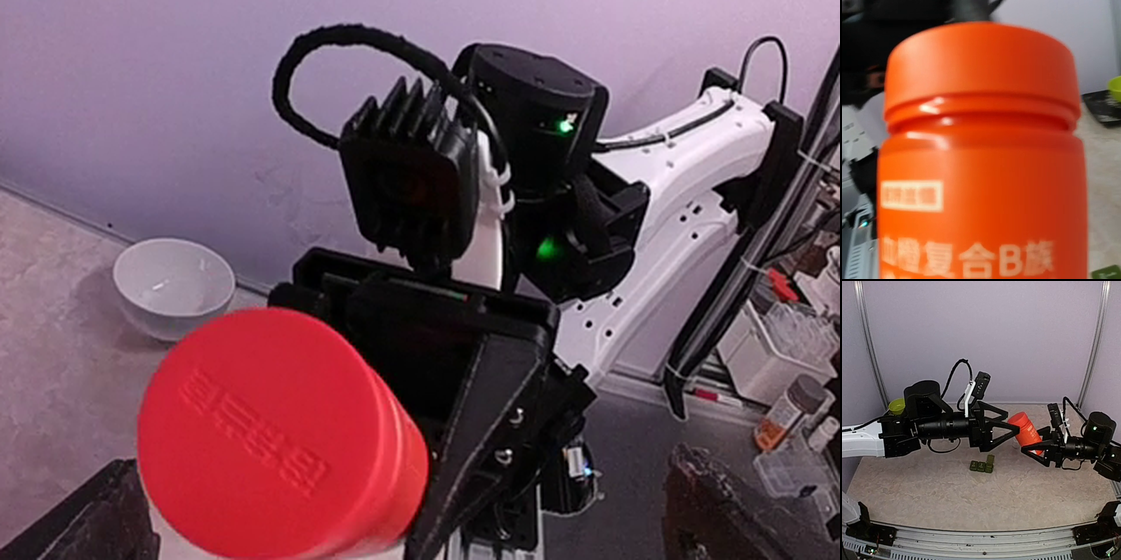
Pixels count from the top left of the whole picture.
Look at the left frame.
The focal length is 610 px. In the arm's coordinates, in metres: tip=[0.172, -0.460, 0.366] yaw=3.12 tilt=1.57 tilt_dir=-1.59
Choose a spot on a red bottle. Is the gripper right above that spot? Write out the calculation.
Red bottle: at (276, 436)
Where the gripper would land: (401, 507)
Gap right in the picture ≈ -0.022 m
Gap up in the picture ≈ 0.009 m
Picture right, in the arm's axes = (cos(yaw), sin(yaw)) = (cos(3.12), sin(3.12)) = (-1.000, 0.022)
Picture up, in the arm's axes = (-sin(yaw), cos(yaw)) = (-0.022, -1.000)
Move = gap right * picture right + gap up * picture up = -0.022 * (-1.000, 0.022) + 0.009 * (-0.022, -1.000) = (0.022, -0.009) m
Target = tip + move = (0.172, -0.460) + (0.022, -0.009) = (0.194, -0.469) m
Length of the move = sqrt(0.022^2 + (-0.009)^2) = 0.024 m
Lined up (within 0.02 m)? 0.024 >= 0.02, so no
